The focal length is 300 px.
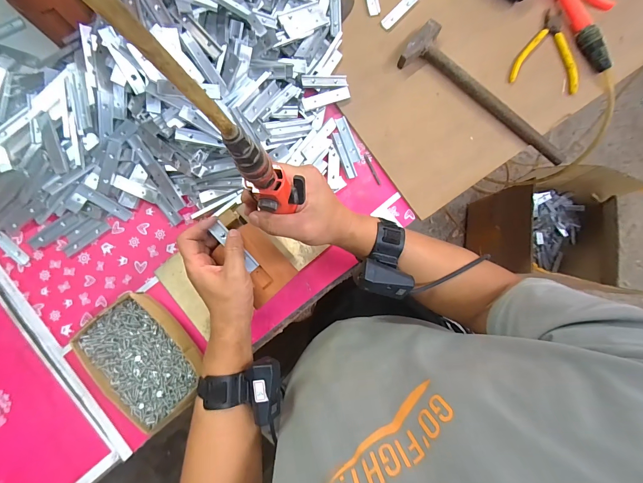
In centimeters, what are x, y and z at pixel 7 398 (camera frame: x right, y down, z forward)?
(-46.9, 23.4, 44.8)

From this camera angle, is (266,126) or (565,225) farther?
(565,225)

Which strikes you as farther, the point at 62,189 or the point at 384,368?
the point at 62,189

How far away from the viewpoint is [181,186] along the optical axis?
474 mm

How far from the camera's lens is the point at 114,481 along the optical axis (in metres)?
1.056

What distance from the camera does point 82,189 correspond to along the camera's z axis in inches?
18.05

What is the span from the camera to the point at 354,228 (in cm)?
36.2

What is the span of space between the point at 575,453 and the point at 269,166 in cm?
27.8

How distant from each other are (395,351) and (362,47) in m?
0.476

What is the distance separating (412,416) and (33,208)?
591mm

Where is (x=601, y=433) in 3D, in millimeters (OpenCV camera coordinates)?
(169, 116, 181)

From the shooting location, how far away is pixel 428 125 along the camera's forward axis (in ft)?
1.628

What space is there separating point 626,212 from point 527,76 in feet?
3.253

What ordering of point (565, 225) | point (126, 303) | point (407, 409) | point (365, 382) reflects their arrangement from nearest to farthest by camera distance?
point (407, 409)
point (365, 382)
point (126, 303)
point (565, 225)

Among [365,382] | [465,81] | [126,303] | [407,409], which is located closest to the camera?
[407,409]

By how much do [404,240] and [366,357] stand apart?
0.526 feet

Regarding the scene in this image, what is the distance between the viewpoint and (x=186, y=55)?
397 millimetres

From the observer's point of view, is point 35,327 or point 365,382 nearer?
point 365,382

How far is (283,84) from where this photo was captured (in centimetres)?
46.9

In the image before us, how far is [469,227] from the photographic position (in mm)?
1085

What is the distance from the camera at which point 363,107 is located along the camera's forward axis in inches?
19.67

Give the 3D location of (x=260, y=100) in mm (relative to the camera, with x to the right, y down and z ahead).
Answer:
(-91, -210, 448)

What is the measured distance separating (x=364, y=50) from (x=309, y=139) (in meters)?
0.178
